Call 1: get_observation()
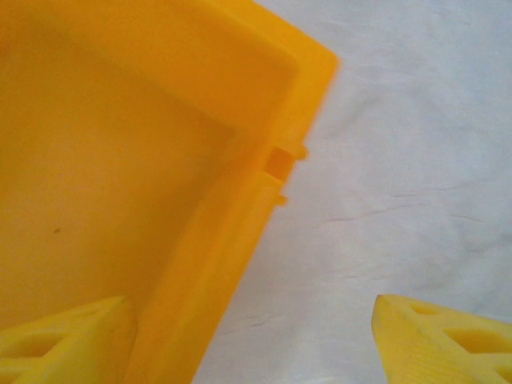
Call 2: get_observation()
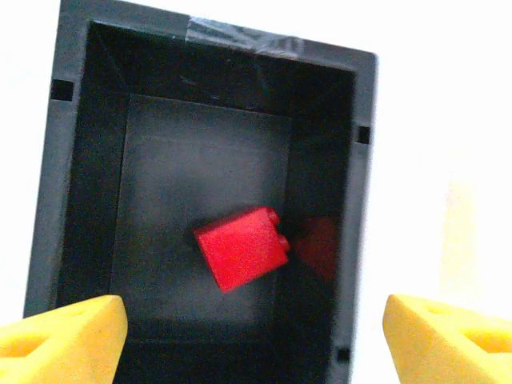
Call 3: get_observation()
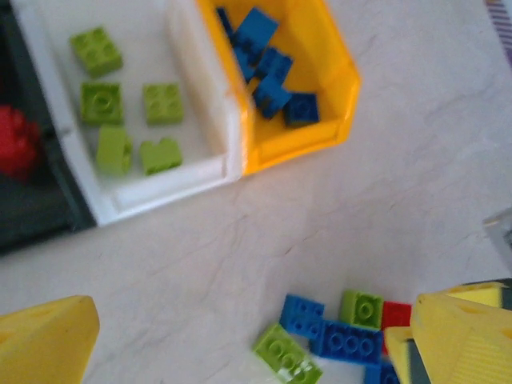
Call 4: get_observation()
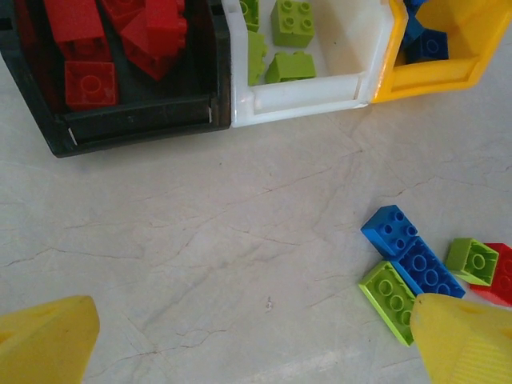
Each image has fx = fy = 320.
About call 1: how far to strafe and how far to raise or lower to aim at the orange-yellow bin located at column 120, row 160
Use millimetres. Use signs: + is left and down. [60, -24]
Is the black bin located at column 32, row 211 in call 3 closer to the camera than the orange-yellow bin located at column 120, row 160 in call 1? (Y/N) N
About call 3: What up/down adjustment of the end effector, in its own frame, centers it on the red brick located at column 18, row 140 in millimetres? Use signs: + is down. -15
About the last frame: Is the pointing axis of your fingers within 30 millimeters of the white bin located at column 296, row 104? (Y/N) N
